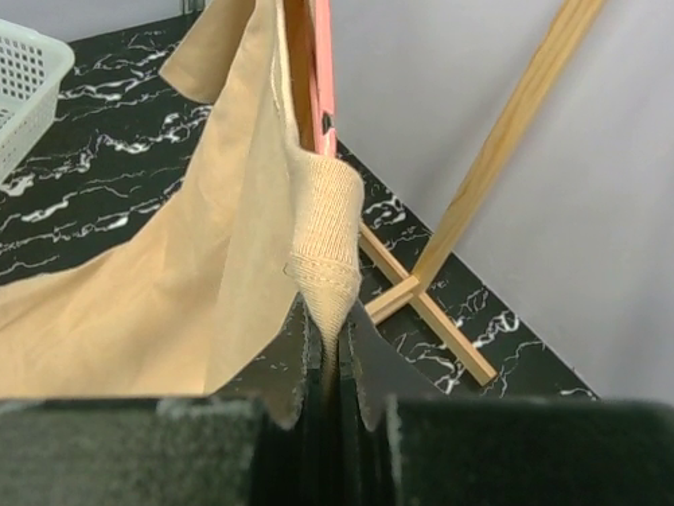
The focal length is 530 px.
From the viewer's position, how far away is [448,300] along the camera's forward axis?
2.198 feet

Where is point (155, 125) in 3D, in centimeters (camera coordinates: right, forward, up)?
(-25.4, 72.7, 17.8)

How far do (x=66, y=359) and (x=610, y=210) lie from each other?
0.553 m

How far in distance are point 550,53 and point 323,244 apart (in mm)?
350

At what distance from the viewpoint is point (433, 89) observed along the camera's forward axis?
0.608 metres

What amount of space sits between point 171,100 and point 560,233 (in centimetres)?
56.0

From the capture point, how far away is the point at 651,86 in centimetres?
43.5

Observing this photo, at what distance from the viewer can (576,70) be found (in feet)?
1.560

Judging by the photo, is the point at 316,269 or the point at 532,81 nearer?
the point at 316,269

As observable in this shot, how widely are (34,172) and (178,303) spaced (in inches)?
11.13

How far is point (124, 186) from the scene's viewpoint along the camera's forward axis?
2.160 ft

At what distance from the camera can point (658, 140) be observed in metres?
0.452

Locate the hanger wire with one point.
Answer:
(320, 24)

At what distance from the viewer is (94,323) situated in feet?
1.737

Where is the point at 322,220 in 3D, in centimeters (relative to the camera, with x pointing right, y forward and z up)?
(-0.3, 11.6, 0.7)

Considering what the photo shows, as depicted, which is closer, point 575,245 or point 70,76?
point 575,245

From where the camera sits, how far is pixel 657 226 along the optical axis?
48.9 cm

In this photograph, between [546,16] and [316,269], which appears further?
[546,16]
